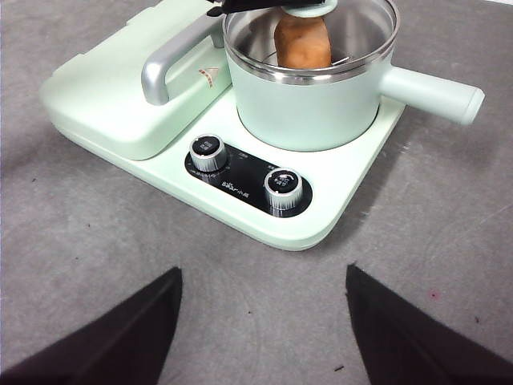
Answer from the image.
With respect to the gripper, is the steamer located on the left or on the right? right
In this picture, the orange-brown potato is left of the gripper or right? right
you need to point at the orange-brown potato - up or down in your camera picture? up
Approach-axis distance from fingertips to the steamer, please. about 0.211 meters
